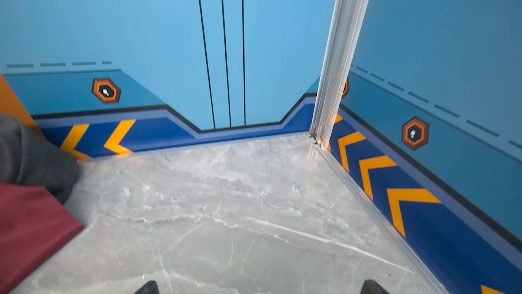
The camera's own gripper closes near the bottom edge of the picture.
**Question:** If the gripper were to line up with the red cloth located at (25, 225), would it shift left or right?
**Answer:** Left

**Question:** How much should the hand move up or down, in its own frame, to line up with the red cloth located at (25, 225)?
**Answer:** 7.9 centimetres down

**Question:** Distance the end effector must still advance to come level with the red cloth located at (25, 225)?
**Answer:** Approx. 13.8 centimetres

